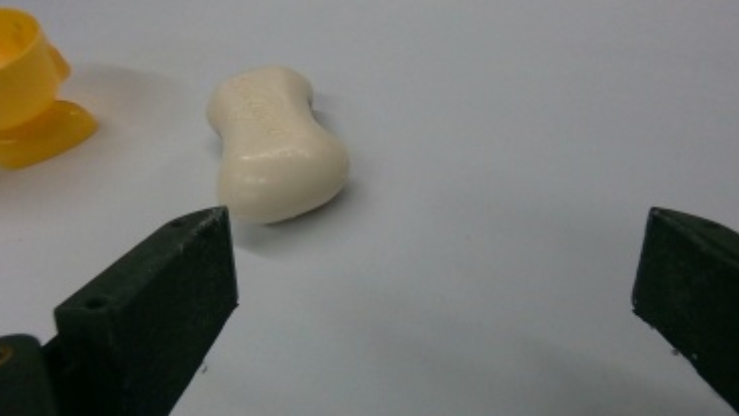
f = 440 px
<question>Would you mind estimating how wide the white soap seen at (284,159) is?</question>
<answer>4.0 cm, roughly.</answer>
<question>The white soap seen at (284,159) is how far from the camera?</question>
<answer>Somewhere near 15.6 cm.</answer>
